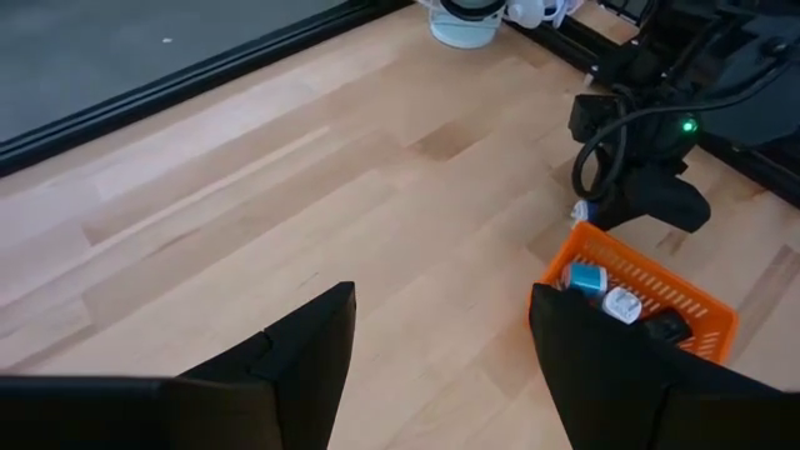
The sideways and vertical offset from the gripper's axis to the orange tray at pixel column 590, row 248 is 0.174 m to the right and 0.099 m down.
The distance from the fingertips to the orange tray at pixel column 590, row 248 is 0.338 m.
